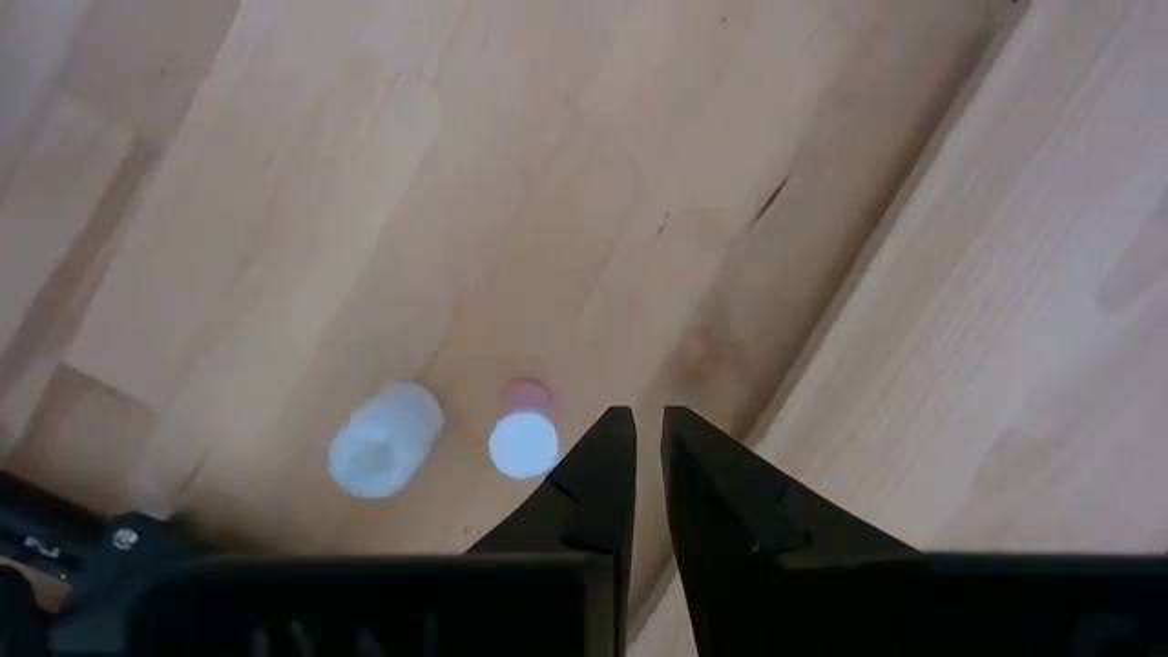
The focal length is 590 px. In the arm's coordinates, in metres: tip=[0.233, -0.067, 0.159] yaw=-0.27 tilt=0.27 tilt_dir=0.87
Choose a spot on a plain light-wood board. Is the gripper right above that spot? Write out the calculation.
Plain light-wood board: pixel (971, 409)
Spot straight below the gripper: (571, 336)
Offset right in the image ≈ 0.170 m
Offset up in the image ≈ -0.029 m
Image right, in the arm's axes = (cos(yaw), sin(yaw)) = (cos(-0.27), sin(-0.27)) = (0.964, -0.267)
Image up, in the arm's axes = (-sin(yaw), cos(yaw)) = (0.267, 0.964)
Move = offset right · image right + offset up · image up = 0.170 · (0.964, -0.267) + (-0.029) · (0.267, 0.964) = (0.156, -0.073) m
Goal = tip + move = (0.233, -0.067) + (0.156, -0.073) = (0.389, -0.140) m
Distance to move = √(0.156² + (-0.073)²) = 0.172 m
Lined up (within 0.02 m)? 0.172 ≥ 0.02, so no
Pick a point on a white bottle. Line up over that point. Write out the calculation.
White bottle: pixel (378, 449)
Spot straight below the gripper: (571, 336)
Offset right in the image ≈ -0.077 m
Offset up in the image ≈ -0.036 m
Image right, in the arm's axes = (cos(yaw), sin(yaw)) = (cos(-0.27), sin(-0.27)) = (0.964, -0.267)
Image up, in the arm's axes = (-sin(yaw), cos(yaw)) = (0.267, 0.964)
Move = offset right · image right + offset up · image up = -0.077 · (0.964, -0.267) + (-0.036) · (0.267, 0.964) = (-0.084, -0.014) m
Goal = tip + move = (0.233, -0.067) + (-0.084, -0.014) = (0.149, -0.081) m
Distance to move = √((-0.084)² + (-0.014)²) = 0.085 m
Lined up before moving (within 0.02 m)? 0.085 ≥ 0.02, so no
